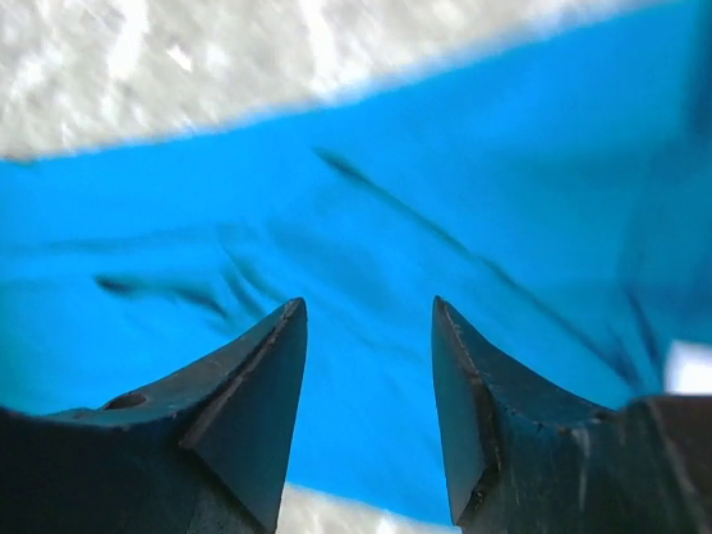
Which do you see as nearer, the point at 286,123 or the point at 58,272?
the point at 286,123

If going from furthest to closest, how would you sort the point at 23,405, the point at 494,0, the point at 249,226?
1. the point at 23,405
2. the point at 249,226
3. the point at 494,0

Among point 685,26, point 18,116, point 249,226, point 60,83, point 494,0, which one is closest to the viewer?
point 685,26

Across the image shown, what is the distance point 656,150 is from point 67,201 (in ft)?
1.16

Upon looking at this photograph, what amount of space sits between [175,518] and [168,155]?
0.884 ft

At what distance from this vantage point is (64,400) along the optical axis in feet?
1.29

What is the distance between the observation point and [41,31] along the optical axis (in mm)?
337

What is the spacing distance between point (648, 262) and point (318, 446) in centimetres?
19.3

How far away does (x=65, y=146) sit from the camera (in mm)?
345

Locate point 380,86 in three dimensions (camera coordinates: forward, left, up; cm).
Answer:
(23.3, -1.1, 8.5)

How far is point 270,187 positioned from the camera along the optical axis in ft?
0.89

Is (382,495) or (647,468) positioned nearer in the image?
(647,468)

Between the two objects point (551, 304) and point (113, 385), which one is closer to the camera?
point (551, 304)

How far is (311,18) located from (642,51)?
15.1 cm

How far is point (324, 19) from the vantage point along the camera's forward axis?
241mm

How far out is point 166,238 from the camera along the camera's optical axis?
313 mm

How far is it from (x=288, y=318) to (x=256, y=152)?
0.17 meters

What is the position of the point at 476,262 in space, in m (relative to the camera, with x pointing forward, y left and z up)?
(0.224, -0.054, 0.002)

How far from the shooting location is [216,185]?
0.944 ft

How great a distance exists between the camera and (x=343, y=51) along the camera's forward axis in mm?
239

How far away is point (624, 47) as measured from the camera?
18.2 cm

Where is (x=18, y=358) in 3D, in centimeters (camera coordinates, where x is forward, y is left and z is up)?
(40.9, 26.5, -7.2)

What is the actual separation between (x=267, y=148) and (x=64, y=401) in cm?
26.9
